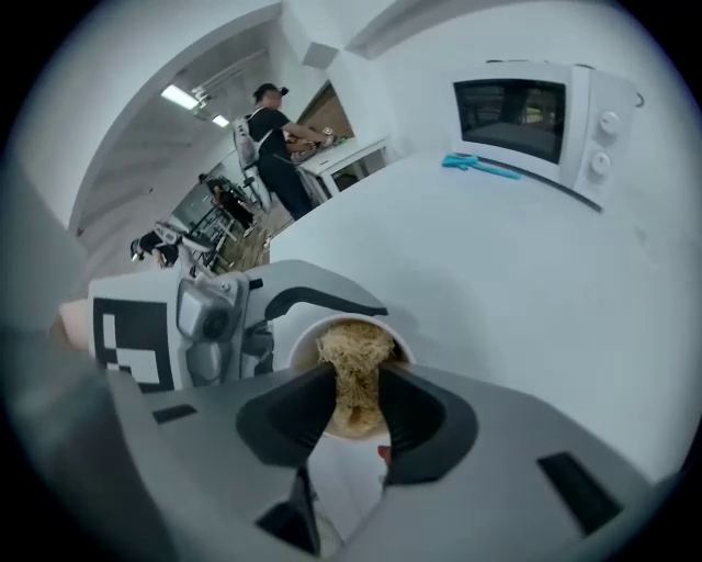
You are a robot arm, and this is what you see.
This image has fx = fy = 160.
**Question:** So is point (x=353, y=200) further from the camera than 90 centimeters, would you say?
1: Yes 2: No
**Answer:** 2

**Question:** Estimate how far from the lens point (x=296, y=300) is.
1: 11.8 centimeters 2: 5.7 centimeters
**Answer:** 1

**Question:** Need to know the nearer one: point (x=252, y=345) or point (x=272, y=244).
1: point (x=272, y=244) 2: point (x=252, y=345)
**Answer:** 2

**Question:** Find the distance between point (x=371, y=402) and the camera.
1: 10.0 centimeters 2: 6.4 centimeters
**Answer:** 1

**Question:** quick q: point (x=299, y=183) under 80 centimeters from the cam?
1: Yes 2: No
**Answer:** 2

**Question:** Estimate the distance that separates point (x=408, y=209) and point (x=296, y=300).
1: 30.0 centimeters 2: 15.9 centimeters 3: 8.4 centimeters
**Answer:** 1

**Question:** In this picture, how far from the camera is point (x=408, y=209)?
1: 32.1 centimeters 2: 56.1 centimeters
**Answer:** 1

